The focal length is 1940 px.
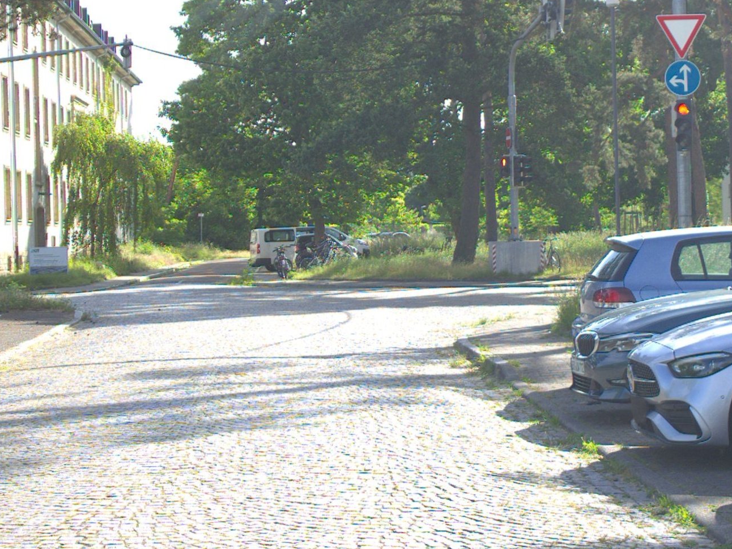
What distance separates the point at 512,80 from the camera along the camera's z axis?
57592mm

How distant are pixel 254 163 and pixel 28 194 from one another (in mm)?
8842

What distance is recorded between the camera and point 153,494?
37.0 ft

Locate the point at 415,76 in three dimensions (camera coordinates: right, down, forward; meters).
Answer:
(1.47, -5.89, 58.31)

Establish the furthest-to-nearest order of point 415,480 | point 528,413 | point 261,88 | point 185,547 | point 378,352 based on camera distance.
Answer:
1. point 261,88
2. point 378,352
3. point 528,413
4. point 415,480
5. point 185,547

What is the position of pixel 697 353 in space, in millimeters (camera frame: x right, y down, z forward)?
(2128, 507, 12522)

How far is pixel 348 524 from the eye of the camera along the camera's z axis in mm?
10000

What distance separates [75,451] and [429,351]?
39.0 feet

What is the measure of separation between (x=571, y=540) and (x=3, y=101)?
6094 centimetres

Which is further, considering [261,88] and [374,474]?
[261,88]

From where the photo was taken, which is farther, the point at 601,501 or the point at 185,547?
the point at 601,501

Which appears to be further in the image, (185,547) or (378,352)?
(378,352)

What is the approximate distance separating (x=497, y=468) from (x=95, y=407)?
5673 millimetres

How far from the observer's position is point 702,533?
10.3m

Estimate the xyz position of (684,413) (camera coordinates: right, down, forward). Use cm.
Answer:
(203, 88, 1248)

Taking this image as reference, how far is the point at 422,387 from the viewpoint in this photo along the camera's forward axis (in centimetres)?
1893

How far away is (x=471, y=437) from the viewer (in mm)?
14548

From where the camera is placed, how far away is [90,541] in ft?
31.4

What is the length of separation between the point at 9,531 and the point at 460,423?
6.40 meters

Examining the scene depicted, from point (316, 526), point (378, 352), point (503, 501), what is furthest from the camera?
point (378, 352)

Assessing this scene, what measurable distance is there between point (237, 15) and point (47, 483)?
62692 mm

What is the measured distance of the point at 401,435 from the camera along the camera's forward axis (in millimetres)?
14670

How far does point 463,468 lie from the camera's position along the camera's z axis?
41.3ft
